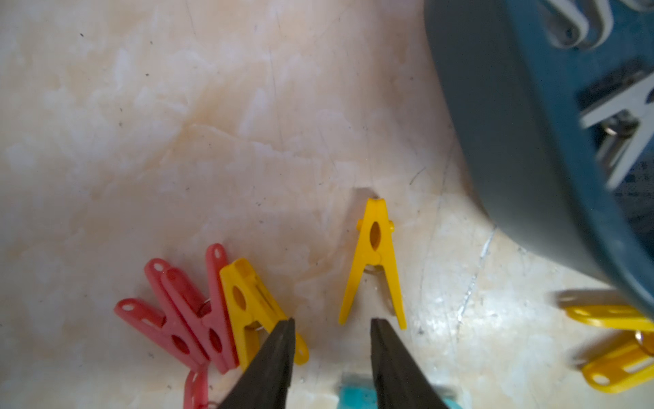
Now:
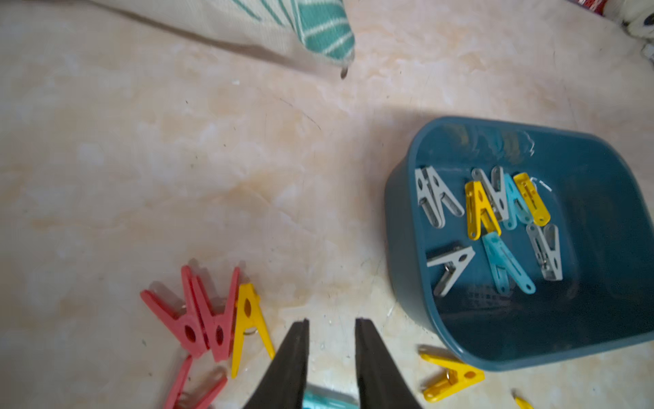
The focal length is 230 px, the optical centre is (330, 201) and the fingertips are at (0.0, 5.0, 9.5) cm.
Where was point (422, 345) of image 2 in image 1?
[566, 291]
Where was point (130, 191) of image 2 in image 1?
[71, 186]
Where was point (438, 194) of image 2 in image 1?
out of view
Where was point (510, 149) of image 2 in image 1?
out of view
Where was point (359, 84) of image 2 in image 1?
out of view
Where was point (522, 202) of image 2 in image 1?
out of view
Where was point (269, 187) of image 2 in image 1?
[225, 111]
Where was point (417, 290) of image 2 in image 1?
[549, 191]
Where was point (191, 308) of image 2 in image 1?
[171, 313]
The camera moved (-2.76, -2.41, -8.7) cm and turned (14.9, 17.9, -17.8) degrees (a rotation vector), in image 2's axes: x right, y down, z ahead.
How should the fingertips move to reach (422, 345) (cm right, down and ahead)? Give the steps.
Match in image 1: (566, 291)
Lens distortion: small, but non-square pixels can throw off triangulation
Depth ≈ 19.8 cm
Right of the camera ≈ 7.9 cm
Down from the camera ≈ 11.5 cm
Offset = (right, down, depth) - fingertips = (7.9, 11.5, 19.8) - (0.0, 5.0, 9.5) = (7.9, 6.5, 10.3) cm
Is that point where the fingertips would close? no
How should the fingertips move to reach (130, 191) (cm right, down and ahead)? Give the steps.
Match in image 1: (71, 186)
Lens distortion: small
Without the rotation = (71, 186) rotated by (-14.9, -17.9, 17.8) degrees = (-147, 116)
Parallax in x = -147 - 130 = -277 px
Pixels from centre = -147 - 330 = -477 px
Depth = (focal length × move right - pixels from centre × move ahead) / parallax = (230 × (-2.76) - (-477) × (-8.7)) / (-277) = (-634.8 - 4149.9) / (-277) = -4784.7 / (-277) = 17.3 cm
Right of the camera = (x - centre x) × depth / focal length = (130 - 330) × 17.3 / 230 = -15.0 cm
Down from the camera = (y - centre y) × depth / focal length = (191 - 201) × 17.3 / 230 = -0.8 cm
Offset = (right, down, depth) - fingertips = (-15.0, -0.8, 17.3) - (0.0, 5.0, 9.5) = (-15.0, -5.8, 7.8) cm
Is that point where the fingertips would close? no
